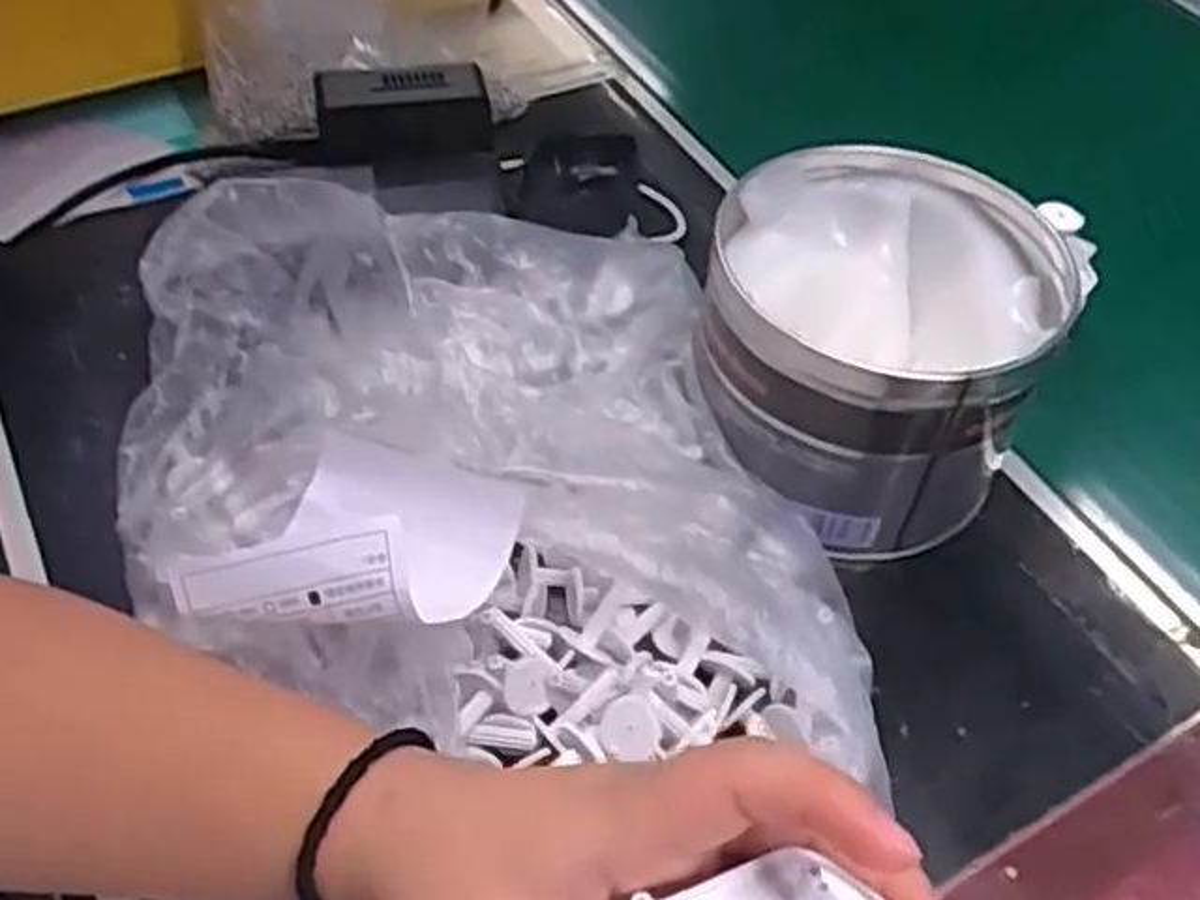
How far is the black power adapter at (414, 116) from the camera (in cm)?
50.9
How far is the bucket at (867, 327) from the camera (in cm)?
43.1
